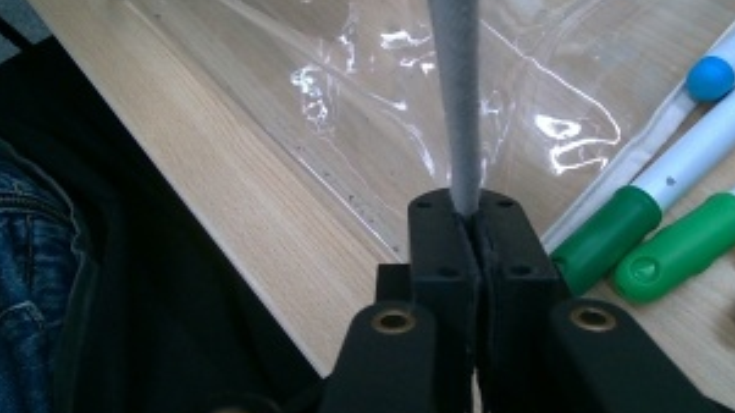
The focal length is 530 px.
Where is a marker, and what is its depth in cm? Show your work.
Pixel: (628, 216)
Edges: (669, 149), (697, 180)
Span in pixels = √((697 − 669)² + (180 − 149)²) = 42 px
Physical span ≈ 1.3 cm
Depth = focal length × physical span ÷ span in pixels = 530 × 1.3 ÷ 42 = 16.4 cm
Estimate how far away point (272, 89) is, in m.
0.224
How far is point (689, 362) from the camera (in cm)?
16.0
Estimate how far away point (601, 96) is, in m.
0.206
